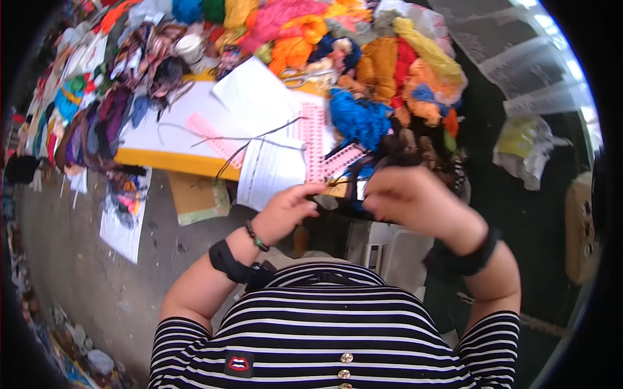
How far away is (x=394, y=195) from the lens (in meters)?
0.216

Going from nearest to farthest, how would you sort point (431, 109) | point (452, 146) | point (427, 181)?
1. point (427, 181)
2. point (431, 109)
3. point (452, 146)

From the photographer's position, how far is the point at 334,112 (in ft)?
2.194

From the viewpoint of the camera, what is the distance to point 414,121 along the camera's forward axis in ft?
2.132

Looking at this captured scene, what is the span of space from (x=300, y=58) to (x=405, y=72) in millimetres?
428

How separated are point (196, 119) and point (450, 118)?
3.569ft

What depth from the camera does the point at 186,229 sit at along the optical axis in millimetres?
1187

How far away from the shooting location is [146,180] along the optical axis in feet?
3.911

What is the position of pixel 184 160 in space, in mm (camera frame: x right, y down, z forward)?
(-437, -130, 626)

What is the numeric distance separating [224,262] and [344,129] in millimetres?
567

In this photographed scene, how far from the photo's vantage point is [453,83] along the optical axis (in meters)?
0.576

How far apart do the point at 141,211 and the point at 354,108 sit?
1631mm

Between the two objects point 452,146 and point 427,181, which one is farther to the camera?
point 452,146

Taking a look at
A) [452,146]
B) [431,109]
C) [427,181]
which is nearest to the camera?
[427,181]

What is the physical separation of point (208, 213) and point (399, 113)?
0.909 m

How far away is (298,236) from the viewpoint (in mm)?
1267

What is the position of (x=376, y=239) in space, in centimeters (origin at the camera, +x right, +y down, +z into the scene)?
(28.7, 17.6, 75.7)

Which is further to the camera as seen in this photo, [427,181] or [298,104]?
[298,104]

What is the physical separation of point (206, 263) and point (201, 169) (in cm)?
46.0

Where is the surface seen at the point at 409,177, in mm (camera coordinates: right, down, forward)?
(117, -21, 200)

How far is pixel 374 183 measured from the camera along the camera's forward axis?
0.227 meters

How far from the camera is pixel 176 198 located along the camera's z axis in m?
0.811
